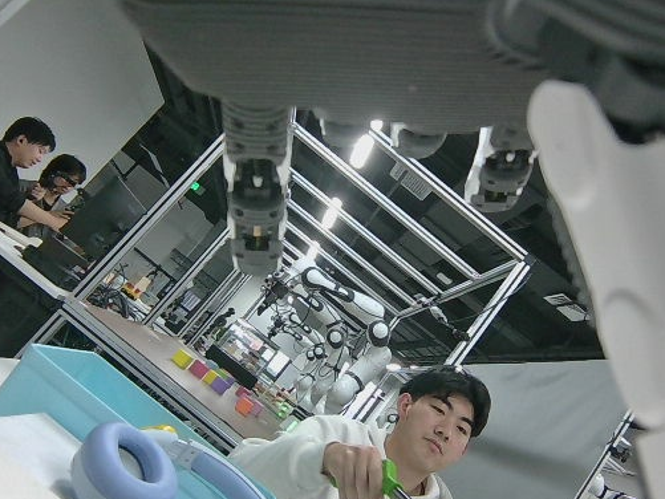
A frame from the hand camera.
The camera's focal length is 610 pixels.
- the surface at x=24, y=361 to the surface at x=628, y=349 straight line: 27 inches
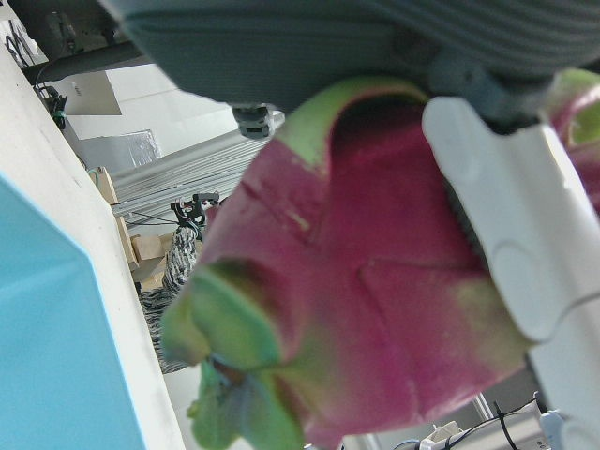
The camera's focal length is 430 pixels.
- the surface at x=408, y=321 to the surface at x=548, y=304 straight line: 1 inch
